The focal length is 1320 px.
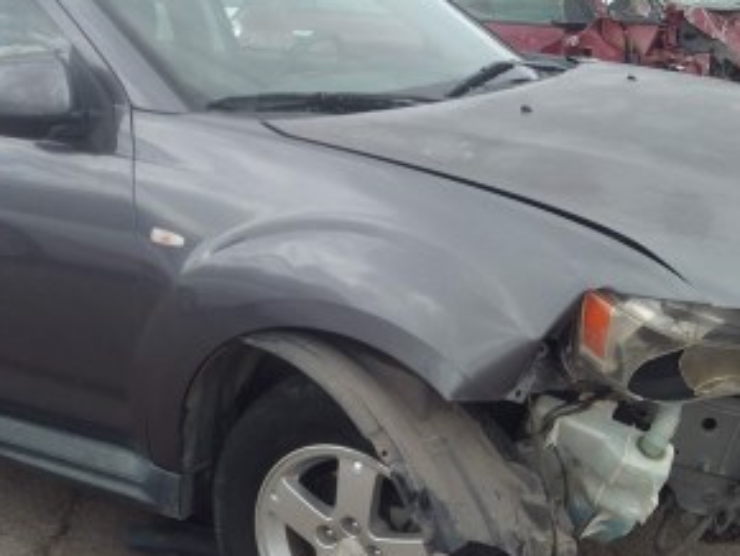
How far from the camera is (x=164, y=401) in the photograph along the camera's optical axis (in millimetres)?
3105

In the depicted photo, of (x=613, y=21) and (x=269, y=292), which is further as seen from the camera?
(x=613, y=21)

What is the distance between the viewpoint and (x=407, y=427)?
2709 mm

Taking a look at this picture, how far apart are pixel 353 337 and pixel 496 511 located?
45 cm

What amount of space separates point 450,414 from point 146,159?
37.3 inches

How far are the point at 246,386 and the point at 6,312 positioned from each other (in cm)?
69

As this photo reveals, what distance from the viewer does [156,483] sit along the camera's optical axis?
320 cm

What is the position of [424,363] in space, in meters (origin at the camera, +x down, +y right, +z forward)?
(0.17, 0.11, 2.63)

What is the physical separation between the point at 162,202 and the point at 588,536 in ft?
3.94

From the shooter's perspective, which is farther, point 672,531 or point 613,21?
point 613,21

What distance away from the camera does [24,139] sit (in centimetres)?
318

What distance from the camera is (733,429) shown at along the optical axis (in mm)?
2998

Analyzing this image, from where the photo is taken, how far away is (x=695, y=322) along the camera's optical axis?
257 cm

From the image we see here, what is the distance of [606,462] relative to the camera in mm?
2758

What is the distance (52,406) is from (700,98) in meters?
1.90

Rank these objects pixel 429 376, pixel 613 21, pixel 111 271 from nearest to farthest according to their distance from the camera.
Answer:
pixel 429 376 < pixel 111 271 < pixel 613 21

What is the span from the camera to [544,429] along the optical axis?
2.74 metres

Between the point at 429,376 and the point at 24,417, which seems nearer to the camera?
the point at 429,376

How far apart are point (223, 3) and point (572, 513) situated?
1.65m

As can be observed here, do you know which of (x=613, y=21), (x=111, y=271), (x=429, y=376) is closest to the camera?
(x=429, y=376)

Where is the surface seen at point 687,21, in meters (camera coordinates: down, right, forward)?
(-1.42, 1.75, 7.48)

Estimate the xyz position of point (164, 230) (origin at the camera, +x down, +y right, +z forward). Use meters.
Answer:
(-0.11, -0.47, 3.02)

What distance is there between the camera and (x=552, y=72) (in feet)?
13.3
